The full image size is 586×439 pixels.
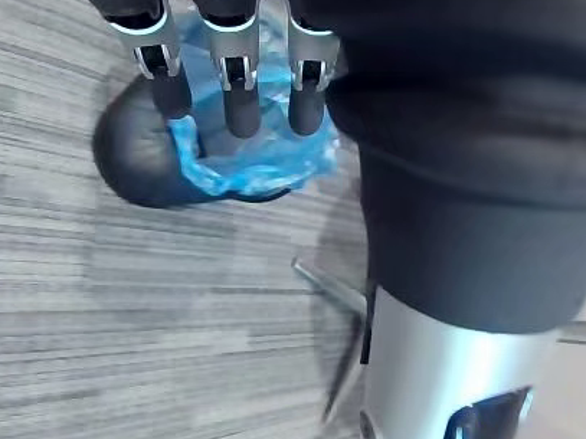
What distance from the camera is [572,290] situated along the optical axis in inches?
2.96

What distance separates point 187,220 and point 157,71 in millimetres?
547

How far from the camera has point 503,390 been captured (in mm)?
86

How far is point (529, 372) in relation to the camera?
8.6 centimetres

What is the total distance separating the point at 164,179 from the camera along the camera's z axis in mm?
567

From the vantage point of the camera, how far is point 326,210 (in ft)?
2.881

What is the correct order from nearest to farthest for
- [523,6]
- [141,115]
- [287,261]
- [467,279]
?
[523,6] → [467,279] → [141,115] → [287,261]

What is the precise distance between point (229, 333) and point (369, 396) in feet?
2.175

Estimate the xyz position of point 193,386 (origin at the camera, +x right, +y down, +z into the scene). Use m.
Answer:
(-0.150, 0.253, 0.699)

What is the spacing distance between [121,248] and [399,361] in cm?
58.6

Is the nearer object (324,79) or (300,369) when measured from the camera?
(324,79)

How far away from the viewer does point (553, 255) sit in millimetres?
69

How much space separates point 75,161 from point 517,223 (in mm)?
603

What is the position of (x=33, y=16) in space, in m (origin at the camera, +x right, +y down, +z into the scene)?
(-0.318, -0.251, 0.545)

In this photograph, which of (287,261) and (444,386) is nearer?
(444,386)

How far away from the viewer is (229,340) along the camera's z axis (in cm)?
73.9

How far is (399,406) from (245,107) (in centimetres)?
13.5

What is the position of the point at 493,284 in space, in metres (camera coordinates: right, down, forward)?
(0.034, 0.011, 0.072)

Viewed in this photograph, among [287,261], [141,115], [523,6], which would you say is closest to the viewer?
[523,6]

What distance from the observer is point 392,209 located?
7.5 cm

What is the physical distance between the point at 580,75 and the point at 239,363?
2.476 ft

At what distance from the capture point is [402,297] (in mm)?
82
